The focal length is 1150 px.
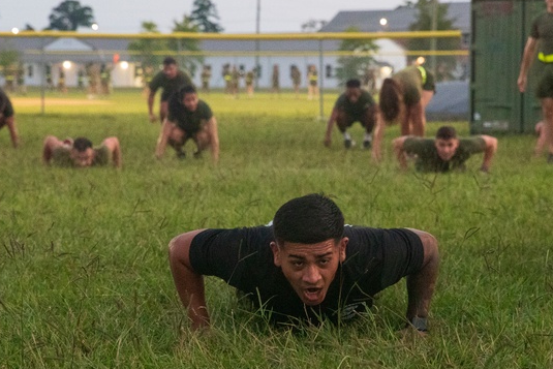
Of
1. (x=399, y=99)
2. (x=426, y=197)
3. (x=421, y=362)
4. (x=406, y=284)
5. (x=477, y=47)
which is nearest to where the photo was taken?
(x=421, y=362)

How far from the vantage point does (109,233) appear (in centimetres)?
738

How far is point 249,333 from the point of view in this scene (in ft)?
14.6

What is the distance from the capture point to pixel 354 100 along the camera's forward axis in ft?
58.4

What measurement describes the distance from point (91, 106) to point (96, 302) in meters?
34.1

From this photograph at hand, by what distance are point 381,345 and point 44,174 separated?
26.5ft

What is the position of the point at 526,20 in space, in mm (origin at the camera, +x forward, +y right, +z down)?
(21830, 4765, -3131)

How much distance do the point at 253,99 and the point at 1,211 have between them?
1561 inches

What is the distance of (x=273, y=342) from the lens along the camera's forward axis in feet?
14.4

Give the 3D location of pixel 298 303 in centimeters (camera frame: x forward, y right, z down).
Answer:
(467, 9, 48)

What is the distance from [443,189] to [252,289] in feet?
17.9

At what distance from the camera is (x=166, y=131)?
15039mm

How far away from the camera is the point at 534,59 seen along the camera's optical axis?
22.2m

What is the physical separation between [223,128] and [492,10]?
224 inches

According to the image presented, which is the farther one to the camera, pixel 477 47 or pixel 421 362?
pixel 477 47

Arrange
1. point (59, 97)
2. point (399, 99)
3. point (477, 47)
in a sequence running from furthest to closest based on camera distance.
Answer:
point (59, 97) > point (477, 47) > point (399, 99)

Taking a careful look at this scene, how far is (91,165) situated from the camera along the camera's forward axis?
513 inches

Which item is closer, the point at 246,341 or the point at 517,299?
the point at 246,341

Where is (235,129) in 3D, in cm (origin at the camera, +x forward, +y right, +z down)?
(2218, -79, -105)

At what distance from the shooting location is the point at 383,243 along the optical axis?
4557 mm

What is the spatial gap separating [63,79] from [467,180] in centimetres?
4950

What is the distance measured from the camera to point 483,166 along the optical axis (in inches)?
485
